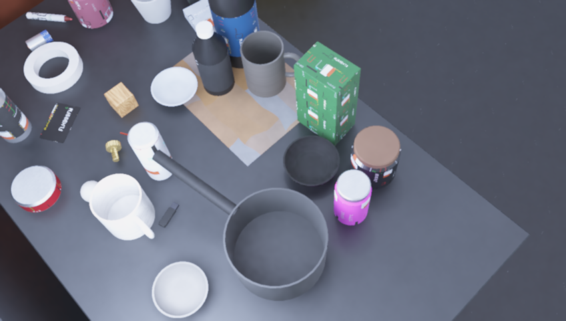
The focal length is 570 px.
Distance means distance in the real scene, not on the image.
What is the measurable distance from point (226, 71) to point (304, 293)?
0.446 m

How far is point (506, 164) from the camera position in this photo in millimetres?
2037

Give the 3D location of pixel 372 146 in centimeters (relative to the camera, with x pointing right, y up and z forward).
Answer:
(15.3, 2.4, 97.7)

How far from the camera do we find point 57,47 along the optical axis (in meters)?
1.211

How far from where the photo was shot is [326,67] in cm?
95.3

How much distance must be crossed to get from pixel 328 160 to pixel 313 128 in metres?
0.071

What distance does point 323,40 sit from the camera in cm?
233.8

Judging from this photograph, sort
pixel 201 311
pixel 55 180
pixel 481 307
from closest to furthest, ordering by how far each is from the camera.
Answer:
pixel 201 311 < pixel 55 180 < pixel 481 307

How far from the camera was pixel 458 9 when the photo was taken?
7.780 feet

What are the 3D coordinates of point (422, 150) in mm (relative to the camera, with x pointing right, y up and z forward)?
(265, 20, 1078)

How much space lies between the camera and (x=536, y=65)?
222.1 cm

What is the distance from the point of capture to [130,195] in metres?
1.065

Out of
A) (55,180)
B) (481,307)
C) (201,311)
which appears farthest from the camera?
(481,307)

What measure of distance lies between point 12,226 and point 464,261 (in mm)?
1201

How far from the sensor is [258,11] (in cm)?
242.9

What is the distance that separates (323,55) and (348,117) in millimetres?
143

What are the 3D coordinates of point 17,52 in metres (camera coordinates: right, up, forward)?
(-0.582, 0.236, 1.243)

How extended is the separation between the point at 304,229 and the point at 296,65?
0.948 feet

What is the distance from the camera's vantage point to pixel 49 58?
1228 millimetres

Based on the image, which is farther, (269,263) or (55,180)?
(55,180)

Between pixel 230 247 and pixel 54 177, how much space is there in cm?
36.8

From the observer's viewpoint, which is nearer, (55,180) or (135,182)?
(135,182)
